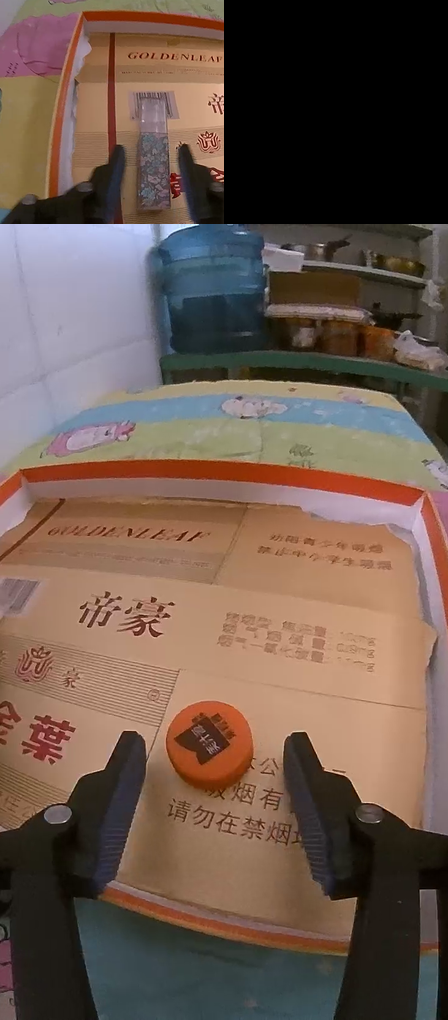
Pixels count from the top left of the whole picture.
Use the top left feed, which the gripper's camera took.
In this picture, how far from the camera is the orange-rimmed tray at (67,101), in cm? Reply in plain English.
The orange-rimmed tray at (67,101) appears at a camera distance of 14.9 cm.

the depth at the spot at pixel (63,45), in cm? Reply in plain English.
The spot at pixel (63,45) lies at roughly 21.3 cm from the camera.

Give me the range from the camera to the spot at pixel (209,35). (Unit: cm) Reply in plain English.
The spot at pixel (209,35) sits 21.4 cm from the camera.

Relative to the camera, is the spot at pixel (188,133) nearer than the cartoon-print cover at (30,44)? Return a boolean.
true

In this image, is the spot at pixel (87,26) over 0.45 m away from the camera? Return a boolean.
false

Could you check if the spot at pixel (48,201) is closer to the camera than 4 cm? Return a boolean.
false

